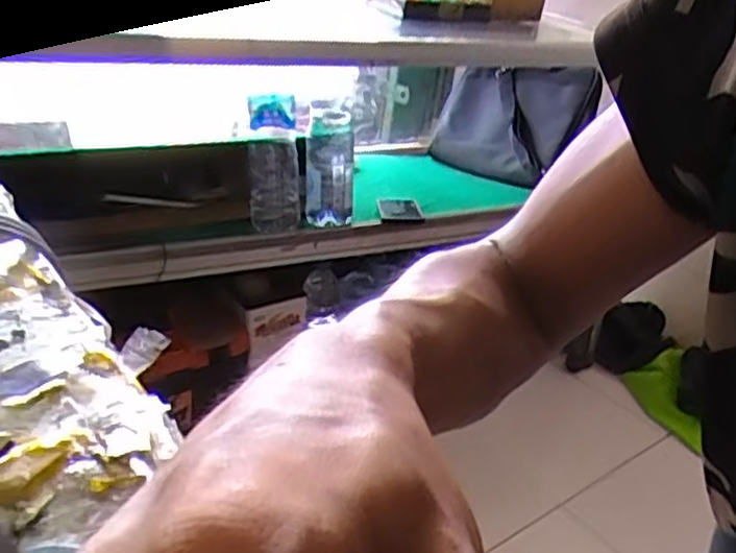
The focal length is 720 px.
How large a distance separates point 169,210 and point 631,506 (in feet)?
3.581

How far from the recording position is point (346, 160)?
1196 mm

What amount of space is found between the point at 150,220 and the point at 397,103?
2.555 feet

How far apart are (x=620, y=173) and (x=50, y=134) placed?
1649mm

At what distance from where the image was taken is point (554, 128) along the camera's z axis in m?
1.548

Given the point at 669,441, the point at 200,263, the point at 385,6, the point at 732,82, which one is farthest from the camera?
the point at 669,441

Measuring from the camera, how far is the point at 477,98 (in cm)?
164.9

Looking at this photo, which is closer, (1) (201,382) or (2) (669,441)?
(1) (201,382)

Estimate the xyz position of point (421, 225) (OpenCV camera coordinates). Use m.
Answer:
(0.098, -0.092, 1.307)

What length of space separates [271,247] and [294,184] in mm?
115

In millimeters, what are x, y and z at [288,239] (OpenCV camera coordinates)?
(-136, -63, 1220)

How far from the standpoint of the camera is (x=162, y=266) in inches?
45.13

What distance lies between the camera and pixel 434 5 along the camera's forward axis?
129.3 centimetres

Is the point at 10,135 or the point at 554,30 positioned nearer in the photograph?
the point at 554,30

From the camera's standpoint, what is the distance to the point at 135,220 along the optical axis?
1220mm

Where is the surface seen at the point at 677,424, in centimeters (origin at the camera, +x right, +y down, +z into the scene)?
(69.4, 33.1, 161.0)

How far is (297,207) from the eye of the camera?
123.2cm

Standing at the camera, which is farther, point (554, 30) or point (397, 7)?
point (554, 30)

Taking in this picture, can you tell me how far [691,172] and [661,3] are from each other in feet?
0.219

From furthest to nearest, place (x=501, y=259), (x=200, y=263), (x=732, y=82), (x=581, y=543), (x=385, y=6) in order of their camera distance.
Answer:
(x=581, y=543) → (x=385, y=6) → (x=200, y=263) → (x=501, y=259) → (x=732, y=82)

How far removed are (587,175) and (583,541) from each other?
4.238 feet

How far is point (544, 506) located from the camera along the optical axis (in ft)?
4.566

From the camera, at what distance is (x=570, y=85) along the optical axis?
1.525 meters
